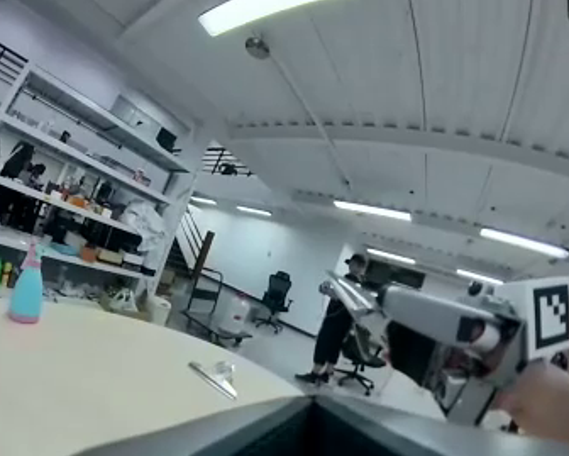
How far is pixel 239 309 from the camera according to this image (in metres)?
3.19

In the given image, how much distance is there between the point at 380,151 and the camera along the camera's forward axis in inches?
116.71

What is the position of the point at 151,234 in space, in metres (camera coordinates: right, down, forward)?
(-1.346, 0.041, 2.468)

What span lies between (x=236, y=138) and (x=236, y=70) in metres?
1.14

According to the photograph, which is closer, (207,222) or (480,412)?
(480,412)

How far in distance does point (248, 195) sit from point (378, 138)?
3.48 m

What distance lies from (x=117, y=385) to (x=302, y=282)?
4.68m

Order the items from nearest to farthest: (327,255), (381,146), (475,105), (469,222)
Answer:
(475,105)
(381,146)
(469,222)
(327,255)

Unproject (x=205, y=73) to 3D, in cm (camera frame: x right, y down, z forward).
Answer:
(-88.1, -173.5, 268.0)

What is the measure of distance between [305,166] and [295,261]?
1.96 meters

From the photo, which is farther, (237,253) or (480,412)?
(237,253)

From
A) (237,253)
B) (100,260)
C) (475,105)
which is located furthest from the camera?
(237,253)

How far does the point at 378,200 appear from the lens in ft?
13.89

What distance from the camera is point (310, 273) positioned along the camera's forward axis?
4.94m

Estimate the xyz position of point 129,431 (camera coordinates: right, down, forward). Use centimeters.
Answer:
(-25.7, 31.2, 29.8)

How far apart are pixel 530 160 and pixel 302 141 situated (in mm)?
2419

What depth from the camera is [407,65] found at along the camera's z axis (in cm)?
174.7

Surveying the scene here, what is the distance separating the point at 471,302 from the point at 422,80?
2255 millimetres

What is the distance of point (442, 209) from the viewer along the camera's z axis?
3525 mm

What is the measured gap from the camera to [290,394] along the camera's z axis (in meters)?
0.63

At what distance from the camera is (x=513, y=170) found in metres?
2.10

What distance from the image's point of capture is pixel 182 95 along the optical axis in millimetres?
2973
